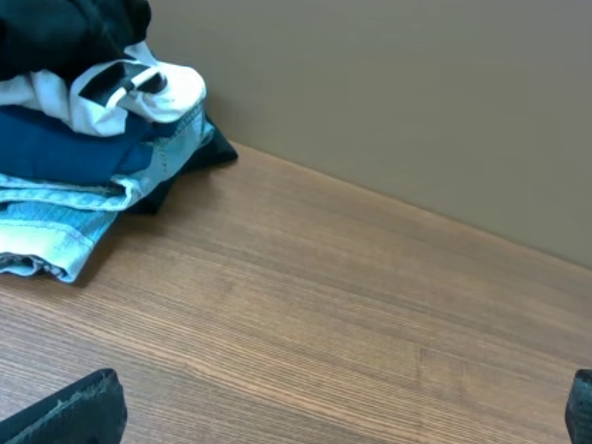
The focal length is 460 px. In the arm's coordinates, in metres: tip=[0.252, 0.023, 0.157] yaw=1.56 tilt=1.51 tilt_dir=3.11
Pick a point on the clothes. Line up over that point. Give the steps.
Clothes: pixel (31, 10)
Spot straight below the gripper: below the picture
Gap right in the picture ≈ -0.201 m
Gap up in the picture ≈ 0.235 m
Picture right, in the arm's axes = (cos(yaw), sin(yaw)) = (cos(1.56), sin(1.56)) = (0.011, 1.000)
Picture up, in the arm's axes = (-sin(yaw), cos(yaw)) = (-1.000, 0.011)
Move = gap right · picture right + gap up · picture up = -0.201 · (0.011, 1.000) + 0.235 · (-1.000, 0.011) = (-0.237, -0.198) m
New position = tip + move = (0.252, 0.023) + (-0.237, -0.198) = (0.015, -0.175) m
Distance to move = √((-0.237)² + (-0.198)²) = 0.309 m
Lined up before moving (within 0.02 m)? 0.309 ≥ 0.02, so no
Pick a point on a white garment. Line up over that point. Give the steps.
White garment: pixel (146, 95)
Spot straight below the gripper: below the picture
Gap right in the picture ≈ -0.151 m
Gap up in the picture ≈ 0.301 m
Picture right, in the arm's axes = (cos(yaw), sin(yaw)) = (cos(1.56), sin(1.56)) = (0.011, 1.000)
Picture up, in the arm's axes = (-sin(yaw), cos(yaw)) = (-1.000, 0.011)
Move = gap right · picture right + gap up · picture up = -0.151 · (0.011, 1.000) + 0.301 · (-1.000, 0.011) = (-0.303, -0.148) m
New position = tip + move = (0.252, 0.023) + (-0.303, -0.148) = (-0.051, -0.125) m
Distance to move = √((-0.303)² + (-0.148)²) = 0.337 m
Lined up before moving (within 0.02 m)? 0.337 ≥ 0.02, so no
